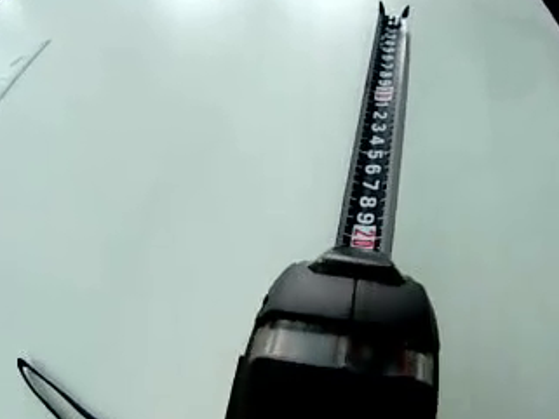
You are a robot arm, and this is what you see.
| the blade at (375, 136) → the point at (96, 388) length | 7.4 in. |
| camera depth of the blade at (375, 136) | 7.4 in. |
| straight-line distance the point at (552, 28) to the point at (183, 407) | 18.4 in. |
| measured depth of the point at (133, 73) | 10.3 in. |
| the point at (183, 407) depth value | 5.2 in. |
